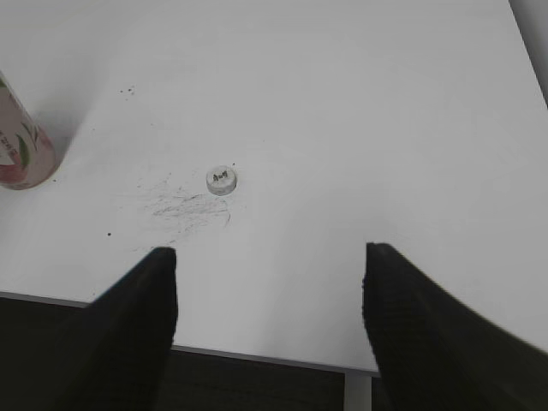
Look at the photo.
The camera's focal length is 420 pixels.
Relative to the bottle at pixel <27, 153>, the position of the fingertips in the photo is lower.
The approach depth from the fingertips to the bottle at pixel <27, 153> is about 29 cm.
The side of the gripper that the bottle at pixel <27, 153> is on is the left.
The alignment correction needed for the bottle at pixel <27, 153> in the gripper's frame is 23 cm to the left and 6 cm down.
